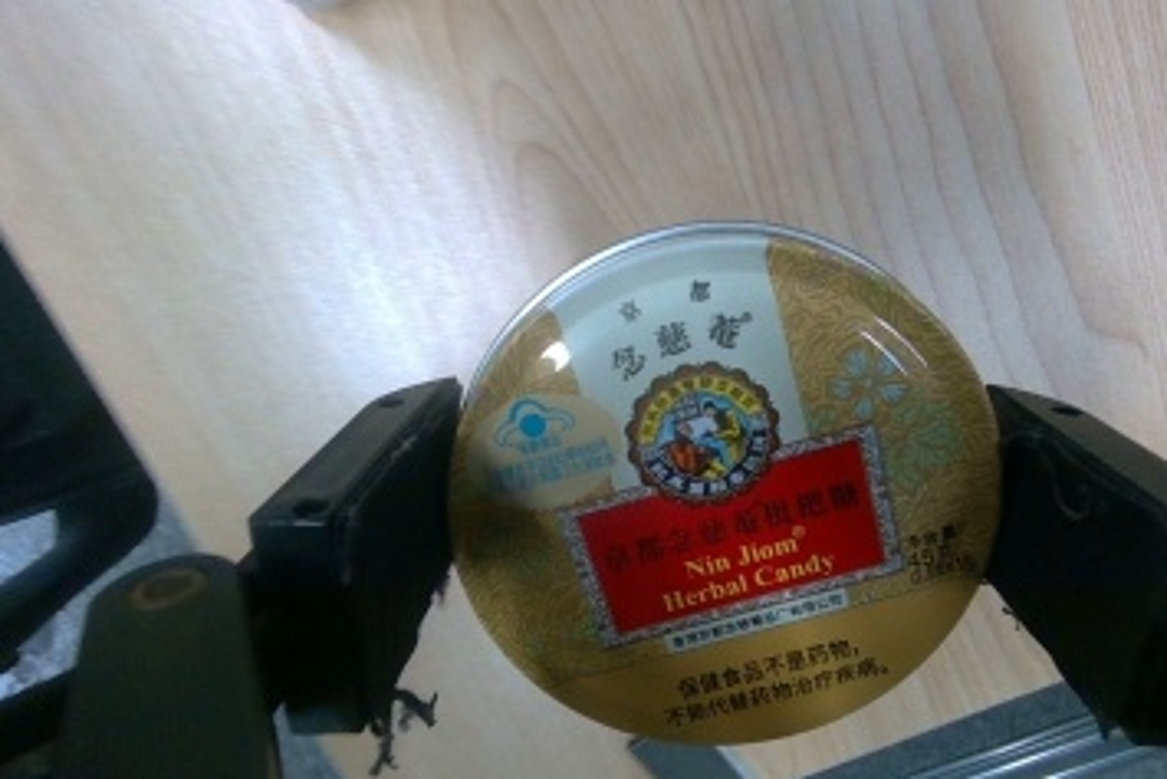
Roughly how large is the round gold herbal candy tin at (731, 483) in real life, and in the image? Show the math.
Real size ≈ 6.7 cm
Endpoints: (452, 483), (997, 483)
Apparent size = 997 − 452 = 545 px
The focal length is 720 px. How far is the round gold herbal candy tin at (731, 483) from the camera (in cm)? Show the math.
Depth = focal length × real size ÷ apparent size = 720 × 6.7 ÷ 545 = 8.9 cm
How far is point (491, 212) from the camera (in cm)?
17.5
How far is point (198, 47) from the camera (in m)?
0.163
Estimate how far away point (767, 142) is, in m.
0.173
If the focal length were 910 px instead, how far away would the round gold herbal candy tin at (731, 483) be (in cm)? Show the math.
Depth = focal length × real size ÷ apparent size = 910 × 6.7 ÷ 545 = 11.2 cm
